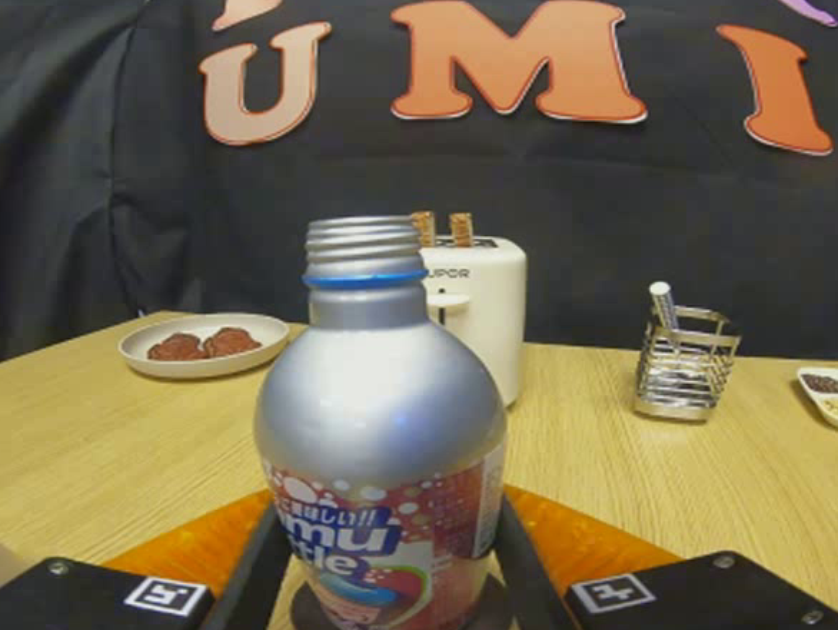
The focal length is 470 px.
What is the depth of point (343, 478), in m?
0.098
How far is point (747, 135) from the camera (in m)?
0.488
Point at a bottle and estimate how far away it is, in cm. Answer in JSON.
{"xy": [381, 443], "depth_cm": 9.6}
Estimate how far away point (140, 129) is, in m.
0.764
